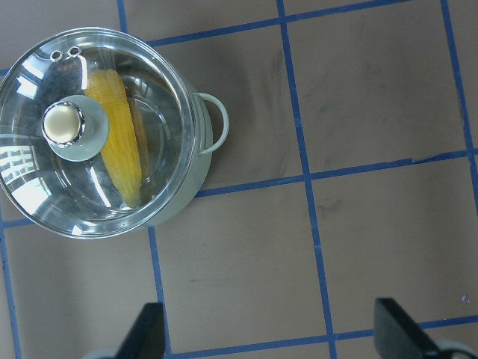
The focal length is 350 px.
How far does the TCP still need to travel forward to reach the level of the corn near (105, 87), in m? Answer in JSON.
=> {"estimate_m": 0.293}
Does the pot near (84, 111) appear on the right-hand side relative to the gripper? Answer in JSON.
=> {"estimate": false}
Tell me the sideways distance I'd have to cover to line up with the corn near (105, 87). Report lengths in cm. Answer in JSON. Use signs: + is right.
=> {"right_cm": -18.4}
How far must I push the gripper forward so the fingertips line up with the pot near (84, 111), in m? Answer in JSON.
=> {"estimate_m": 0.206}
